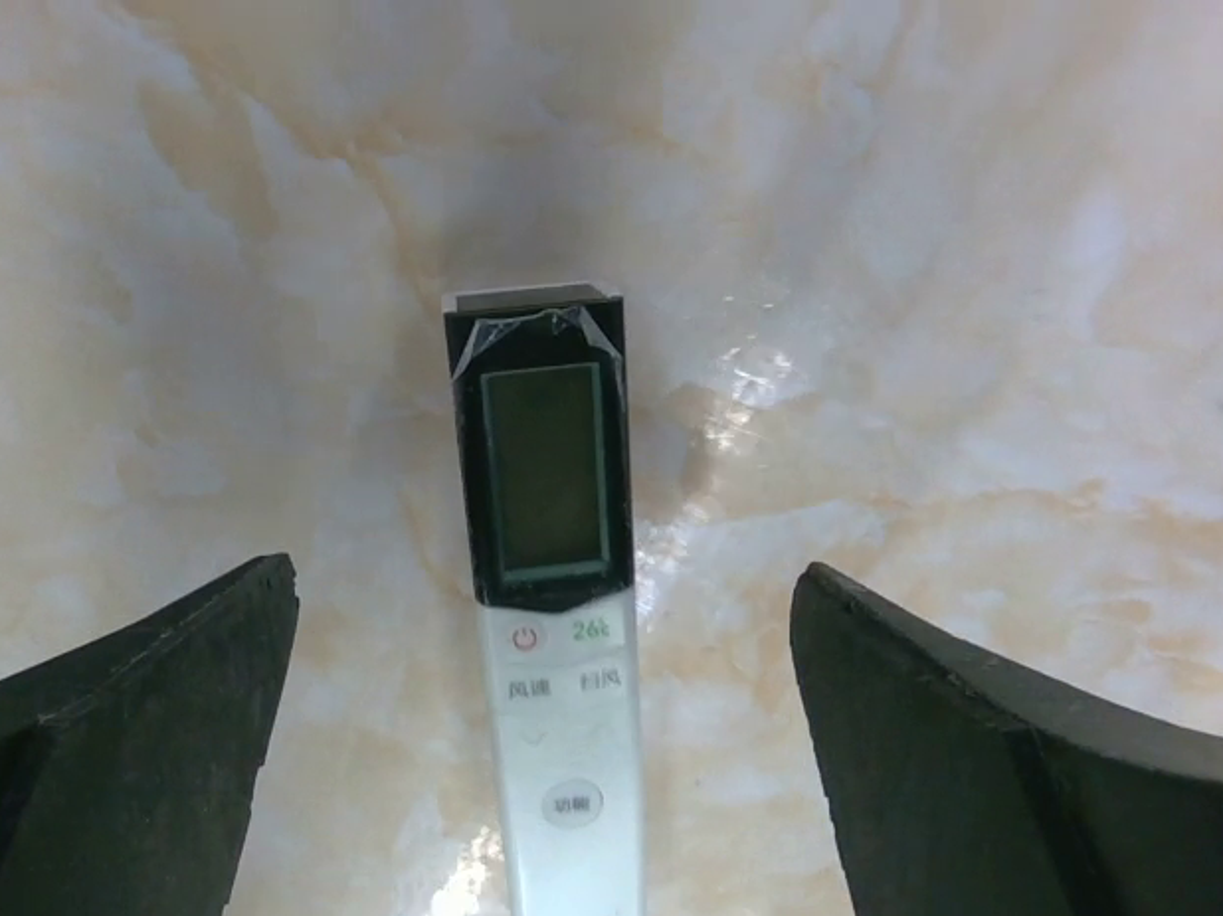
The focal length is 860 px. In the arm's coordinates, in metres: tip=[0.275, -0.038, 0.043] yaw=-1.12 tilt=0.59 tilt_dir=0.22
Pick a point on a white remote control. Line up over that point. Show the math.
White remote control: at (535, 337)
Spot straight below the gripper: (534, 585)
Gap right in the picture ≈ 0.000 m
Gap up in the picture ≈ 0.043 m
Picture right, in the arm's axes = (cos(yaw), sin(yaw)) = (cos(-1.12), sin(-1.12)) = (0.436, -0.900)
Picture up, in the arm's axes = (-sin(yaw), cos(yaw)) = (0.900, 0.436)
Move = gap right × picture right + gap up × picture up = 0.000 × (0.436, -0.900) + 0.043 × (0.900, 0.436) = (0.039, 0.019) m
New position = tip + move = (0.275, -0.038) + (0.039, 0.019) = (0.314, -0.019) m
Length of the move = √(0.039² + 0.019²) = 0.043 m
Lined up before moving (within 0.02 m)? 0.043 ≥ 0.02, so no
